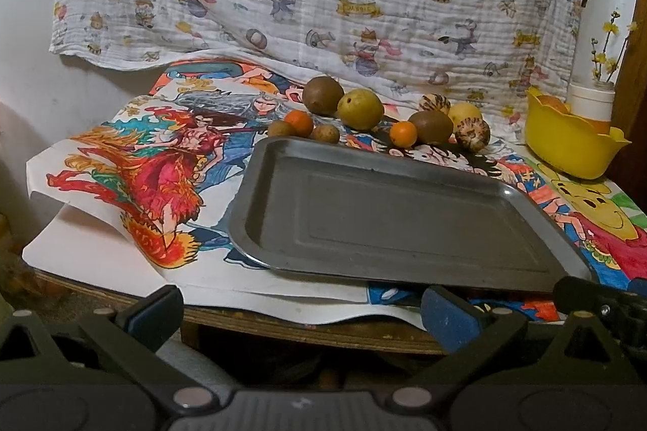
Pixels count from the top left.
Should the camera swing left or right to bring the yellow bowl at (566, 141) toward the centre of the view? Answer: right
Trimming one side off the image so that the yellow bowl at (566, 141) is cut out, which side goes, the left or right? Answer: right
